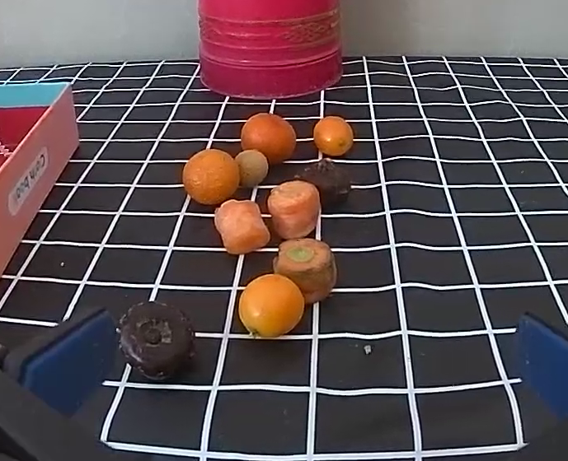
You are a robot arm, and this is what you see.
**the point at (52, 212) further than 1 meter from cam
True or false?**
false

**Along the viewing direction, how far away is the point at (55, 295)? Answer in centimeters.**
34.4 centimeters

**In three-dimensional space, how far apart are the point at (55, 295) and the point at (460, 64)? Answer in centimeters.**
50.6 centimeters

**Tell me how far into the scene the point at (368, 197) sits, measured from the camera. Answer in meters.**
0.425 meters

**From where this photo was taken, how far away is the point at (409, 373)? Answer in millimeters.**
288 millimeters

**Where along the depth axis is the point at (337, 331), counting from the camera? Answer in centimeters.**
31.5 centimeters

